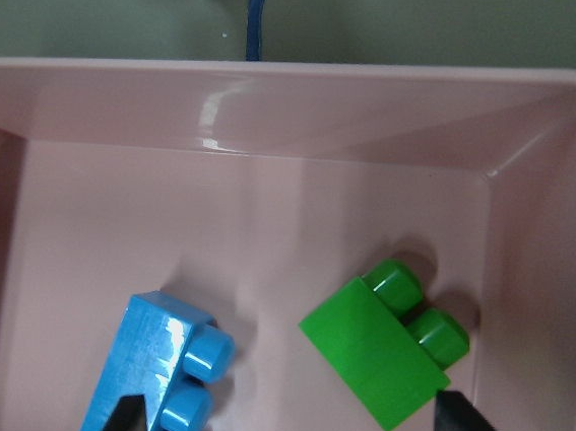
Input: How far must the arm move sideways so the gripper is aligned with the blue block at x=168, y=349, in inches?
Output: Left: 2.2 inches
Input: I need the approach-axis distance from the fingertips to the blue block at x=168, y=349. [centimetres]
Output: Approximately 7.6 centimetres
